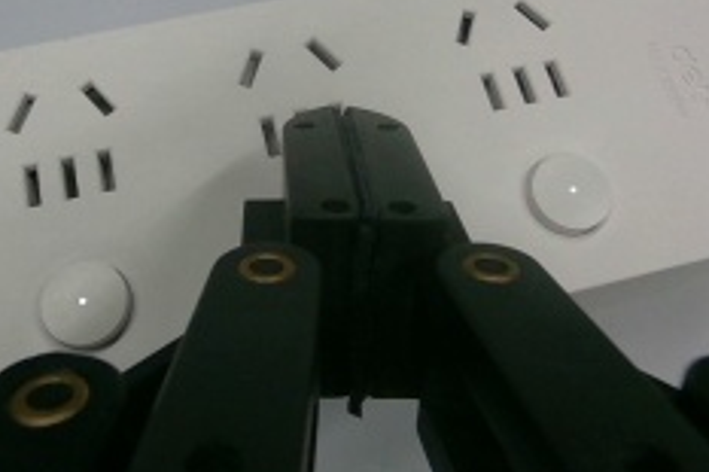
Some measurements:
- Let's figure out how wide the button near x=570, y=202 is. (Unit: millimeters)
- 15 mm
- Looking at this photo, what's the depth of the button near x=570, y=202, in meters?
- 0.115 m
